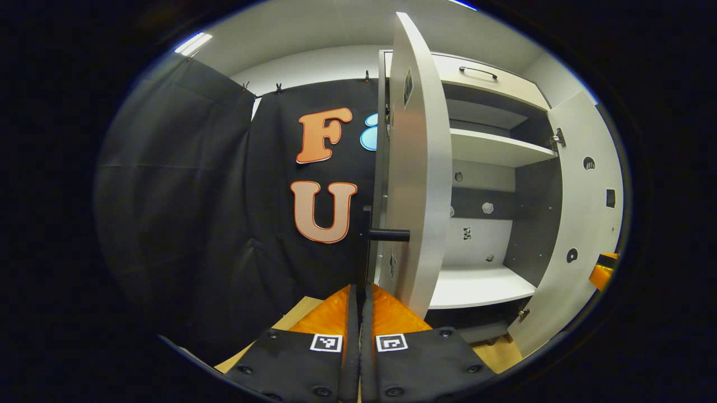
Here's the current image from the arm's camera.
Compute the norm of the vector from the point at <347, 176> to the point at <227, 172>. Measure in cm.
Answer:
55.4
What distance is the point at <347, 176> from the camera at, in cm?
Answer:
77.5
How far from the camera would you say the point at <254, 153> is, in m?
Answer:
0.772
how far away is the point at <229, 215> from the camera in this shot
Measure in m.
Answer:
0.641
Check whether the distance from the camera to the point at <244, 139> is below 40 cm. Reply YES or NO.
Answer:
NO
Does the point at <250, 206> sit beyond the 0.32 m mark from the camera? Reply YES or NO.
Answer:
YES
